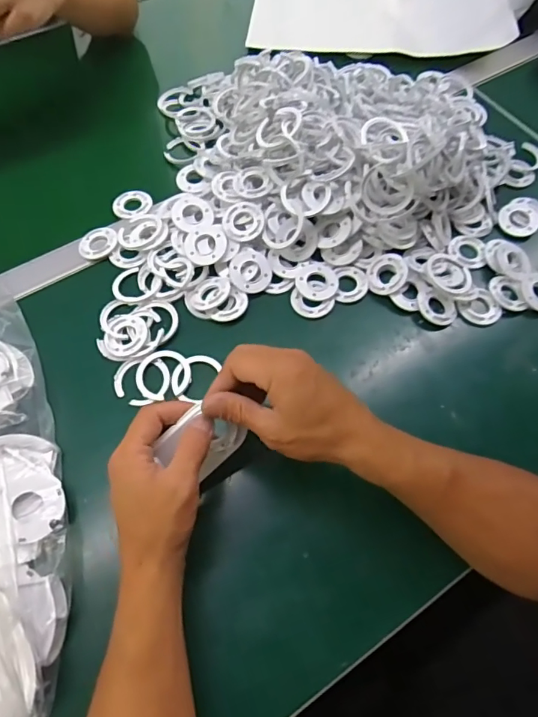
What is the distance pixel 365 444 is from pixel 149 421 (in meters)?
0.16

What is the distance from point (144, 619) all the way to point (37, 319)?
30.2cm

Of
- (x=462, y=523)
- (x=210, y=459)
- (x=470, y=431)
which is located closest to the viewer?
(x=462, y=523)

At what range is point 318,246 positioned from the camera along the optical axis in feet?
1.64

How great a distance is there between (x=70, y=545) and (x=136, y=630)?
0.390 ft

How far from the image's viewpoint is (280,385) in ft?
1.08

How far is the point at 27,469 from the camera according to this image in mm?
384

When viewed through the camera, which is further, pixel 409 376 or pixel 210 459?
pixel 409 376

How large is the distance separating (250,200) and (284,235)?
54 millimetres

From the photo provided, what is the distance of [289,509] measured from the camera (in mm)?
407

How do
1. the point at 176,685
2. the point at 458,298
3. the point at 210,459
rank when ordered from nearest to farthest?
1. the point at 176,685
2. the point at 210,459
3. the point at 458,298

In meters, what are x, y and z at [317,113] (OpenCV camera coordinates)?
(0.051, -0.256, 0.491)

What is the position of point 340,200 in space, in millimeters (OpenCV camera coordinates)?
(73, -161, 481)

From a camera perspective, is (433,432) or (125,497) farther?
(433,432)

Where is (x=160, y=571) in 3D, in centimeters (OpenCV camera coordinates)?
(-7.4, 14.5, 32.1)

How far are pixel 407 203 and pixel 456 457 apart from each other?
0.853 feet

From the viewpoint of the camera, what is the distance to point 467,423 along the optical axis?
0.43 metres

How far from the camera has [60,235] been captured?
733 mm

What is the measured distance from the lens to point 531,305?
0.49m

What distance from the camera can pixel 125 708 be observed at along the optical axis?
0.29 m

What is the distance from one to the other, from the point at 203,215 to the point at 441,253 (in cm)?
26.1

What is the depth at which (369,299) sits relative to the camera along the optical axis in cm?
49.2

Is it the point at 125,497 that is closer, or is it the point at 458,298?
the point at 125,497
